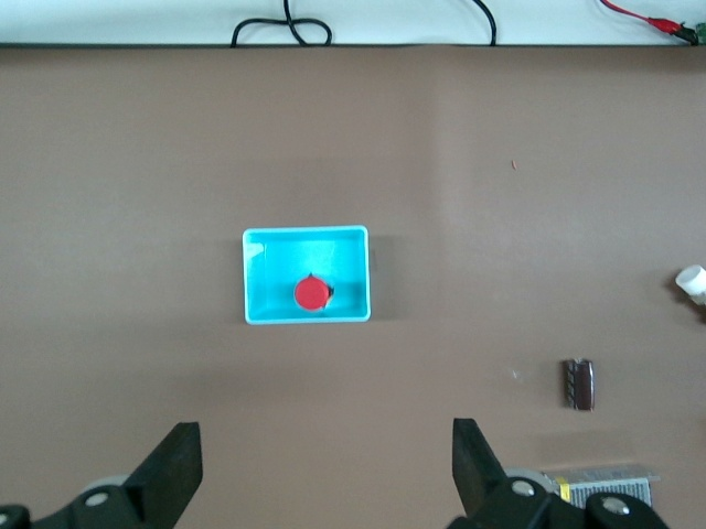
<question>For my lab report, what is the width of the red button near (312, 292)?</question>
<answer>3.7 cm</answer>
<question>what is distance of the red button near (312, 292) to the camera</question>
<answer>48.3 cm</answer>
